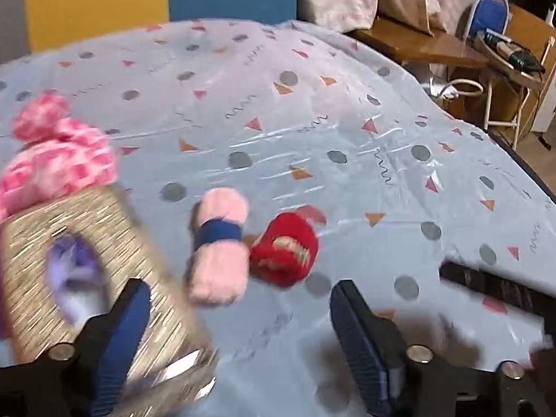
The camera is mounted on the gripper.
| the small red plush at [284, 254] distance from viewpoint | 30.9cm |
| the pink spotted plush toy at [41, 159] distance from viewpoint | 23.8cm |
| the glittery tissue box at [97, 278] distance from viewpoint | 19.7cm |
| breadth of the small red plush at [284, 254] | 6.1cm |
